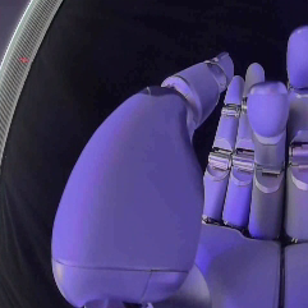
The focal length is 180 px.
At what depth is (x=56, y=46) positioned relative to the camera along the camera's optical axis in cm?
95.1

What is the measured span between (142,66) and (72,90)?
406mm

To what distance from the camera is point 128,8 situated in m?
0.775

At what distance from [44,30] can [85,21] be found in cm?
42.5

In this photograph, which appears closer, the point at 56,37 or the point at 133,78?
the point at 133,78

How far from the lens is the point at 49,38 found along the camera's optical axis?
3.310ft

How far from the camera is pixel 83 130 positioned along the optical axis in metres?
0.767

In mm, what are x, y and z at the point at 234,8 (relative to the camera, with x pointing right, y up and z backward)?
(331, 499, -565)

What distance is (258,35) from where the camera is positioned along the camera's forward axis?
1.698ft

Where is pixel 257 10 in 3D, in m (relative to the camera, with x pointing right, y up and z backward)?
(0.423, 0.480, -0.522)

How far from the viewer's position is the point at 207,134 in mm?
539

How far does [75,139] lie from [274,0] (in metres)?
1.041

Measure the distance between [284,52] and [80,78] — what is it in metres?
0.941

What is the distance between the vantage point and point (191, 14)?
63.9 cm

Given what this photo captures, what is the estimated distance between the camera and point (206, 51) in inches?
23.56

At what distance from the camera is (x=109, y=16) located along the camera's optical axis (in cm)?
81.9

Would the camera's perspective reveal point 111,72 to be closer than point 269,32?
No

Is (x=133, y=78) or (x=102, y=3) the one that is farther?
(x=102, y=3)

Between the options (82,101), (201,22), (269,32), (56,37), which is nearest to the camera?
(269,32)

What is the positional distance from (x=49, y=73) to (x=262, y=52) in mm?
1156

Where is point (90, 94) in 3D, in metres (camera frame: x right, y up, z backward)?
(-0.312, 0.219, -0.782)

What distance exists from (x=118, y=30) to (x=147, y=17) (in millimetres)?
164

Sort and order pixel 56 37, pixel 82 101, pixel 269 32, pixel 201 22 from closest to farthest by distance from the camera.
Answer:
pixel 269 32 → pixel 201 22 → pixel 82 101 → pixel 56 37
